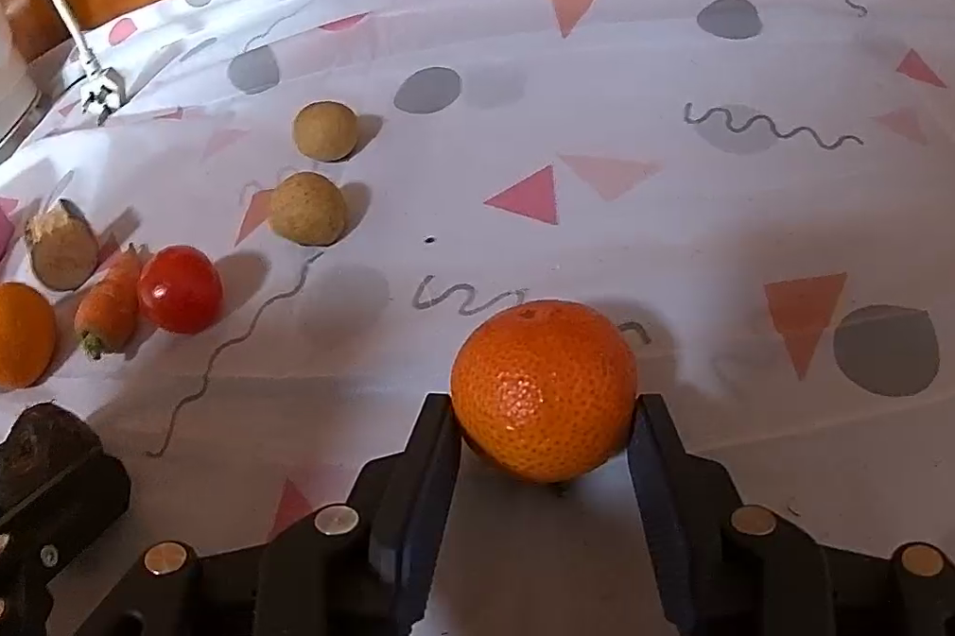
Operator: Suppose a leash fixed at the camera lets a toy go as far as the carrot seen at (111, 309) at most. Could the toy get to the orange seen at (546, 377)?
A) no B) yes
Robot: B) yes
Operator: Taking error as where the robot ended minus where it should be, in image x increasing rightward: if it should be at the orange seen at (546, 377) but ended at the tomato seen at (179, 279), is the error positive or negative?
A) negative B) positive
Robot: A) negative
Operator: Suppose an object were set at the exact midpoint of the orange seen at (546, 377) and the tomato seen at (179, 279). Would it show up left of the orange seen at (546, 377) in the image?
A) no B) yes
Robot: B) yes
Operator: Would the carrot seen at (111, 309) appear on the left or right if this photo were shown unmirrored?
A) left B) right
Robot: A) left
